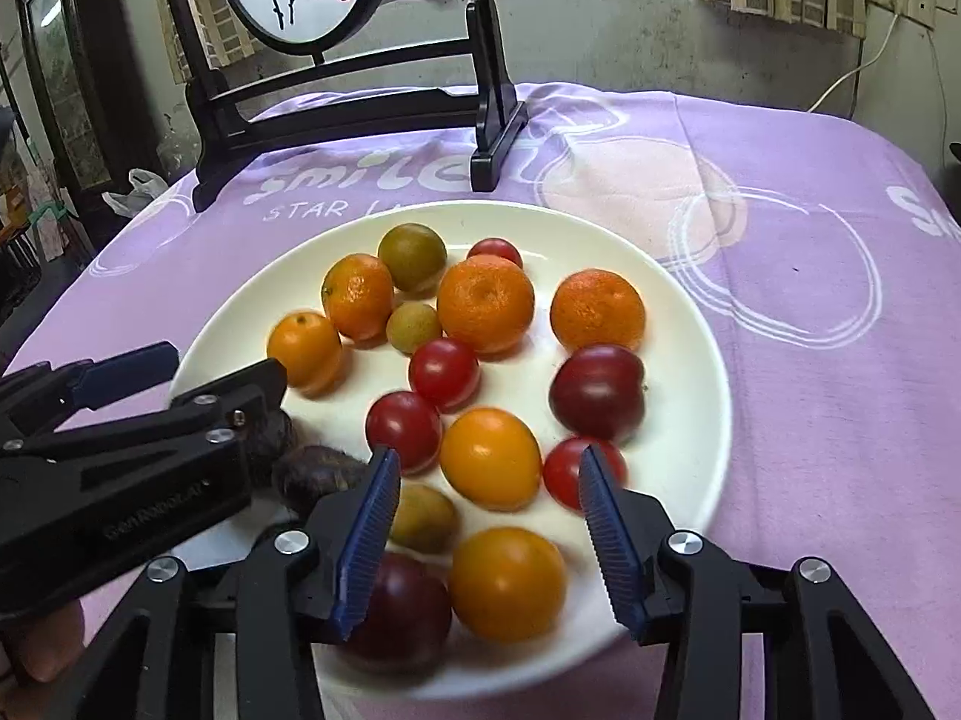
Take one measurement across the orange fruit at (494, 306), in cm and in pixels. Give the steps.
Physical size ~ 4.6 cm
Edge pixels: (443, 276), (528, 327)
Size in pixels = sqrt((528 - 443)**2 + (327 - 276)**2) = 99 px
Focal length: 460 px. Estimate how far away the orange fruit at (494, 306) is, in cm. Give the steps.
Distance = focal length * physical size / size in pixels = 460 * 4.6 / 99 = 21.4 cm
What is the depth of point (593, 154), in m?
0.34
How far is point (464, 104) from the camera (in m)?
0.37
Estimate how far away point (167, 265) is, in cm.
34.2
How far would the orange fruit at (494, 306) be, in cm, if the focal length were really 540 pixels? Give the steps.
Distance = focal length * physical size / size in pixels = 540 * 4.6 / 99 = 25.1 cm
